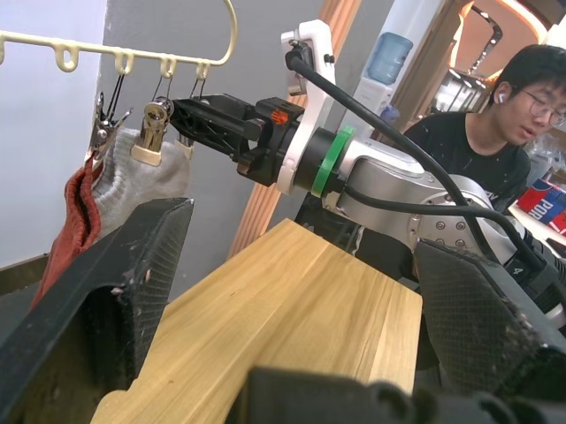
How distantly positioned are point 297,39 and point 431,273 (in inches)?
7.21

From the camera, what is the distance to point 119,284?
0.198 feet

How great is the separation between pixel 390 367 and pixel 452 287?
0.439 metres

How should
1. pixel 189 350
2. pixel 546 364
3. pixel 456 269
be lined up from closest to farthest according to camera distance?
pixel 546 364
pixel 456 269
pixel 189 350

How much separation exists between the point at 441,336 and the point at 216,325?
0.398 metres

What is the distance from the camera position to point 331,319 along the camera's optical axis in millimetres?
519

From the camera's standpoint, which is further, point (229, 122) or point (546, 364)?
point (229, 122)

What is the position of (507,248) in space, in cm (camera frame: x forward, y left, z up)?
(22.1, -14.6, -2.5)

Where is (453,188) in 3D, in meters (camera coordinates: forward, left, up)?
(0.204, -0.102, 0.012)

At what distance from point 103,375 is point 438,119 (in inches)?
43.50

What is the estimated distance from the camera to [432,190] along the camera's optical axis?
22.6 centimetres

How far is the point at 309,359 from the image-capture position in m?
0.438

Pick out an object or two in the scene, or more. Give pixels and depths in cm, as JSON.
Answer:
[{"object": "person", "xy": [482, 115], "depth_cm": 93.7}]

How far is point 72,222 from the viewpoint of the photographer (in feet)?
0.760

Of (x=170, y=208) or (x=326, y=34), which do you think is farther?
(x=326, y=34)

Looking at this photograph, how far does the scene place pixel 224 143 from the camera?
0.255m

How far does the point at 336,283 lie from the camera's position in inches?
23.91

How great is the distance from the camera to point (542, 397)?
6.2 cm
